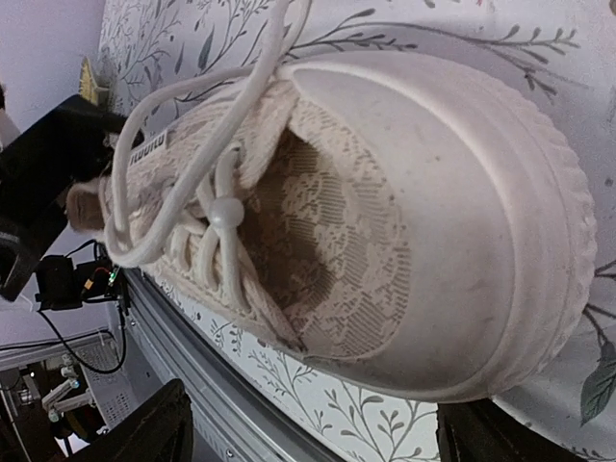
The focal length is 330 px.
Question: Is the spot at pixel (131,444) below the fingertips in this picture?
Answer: yes

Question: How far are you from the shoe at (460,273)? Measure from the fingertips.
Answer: 0.062 metres

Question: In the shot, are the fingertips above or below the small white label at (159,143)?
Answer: below

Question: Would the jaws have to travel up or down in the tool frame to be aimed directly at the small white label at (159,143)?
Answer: up

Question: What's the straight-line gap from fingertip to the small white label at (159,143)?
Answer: 0.105 metres

